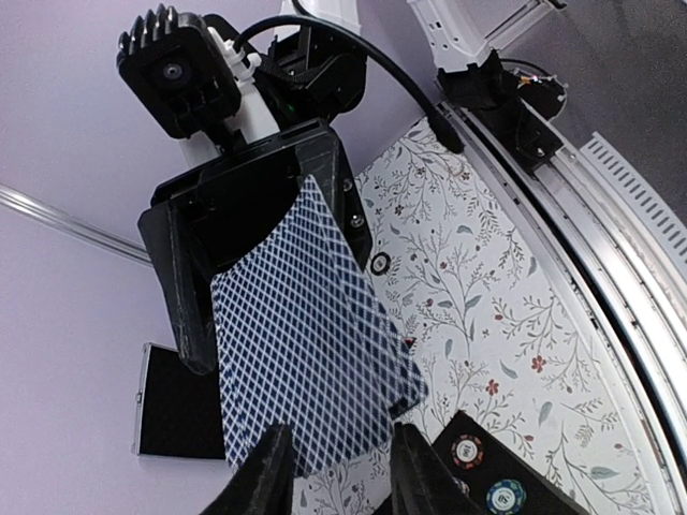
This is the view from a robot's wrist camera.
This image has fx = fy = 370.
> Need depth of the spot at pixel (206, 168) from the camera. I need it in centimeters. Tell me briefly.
Close to 17.0cm.
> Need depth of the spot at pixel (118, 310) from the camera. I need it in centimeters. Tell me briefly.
Close to 69.8cm.
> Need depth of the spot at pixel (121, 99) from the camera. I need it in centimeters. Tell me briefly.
Close to 54.3cm.
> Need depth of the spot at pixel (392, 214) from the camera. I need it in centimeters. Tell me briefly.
Close to 61.7cm.
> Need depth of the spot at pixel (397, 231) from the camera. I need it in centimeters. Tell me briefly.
Close to 59.6cm.
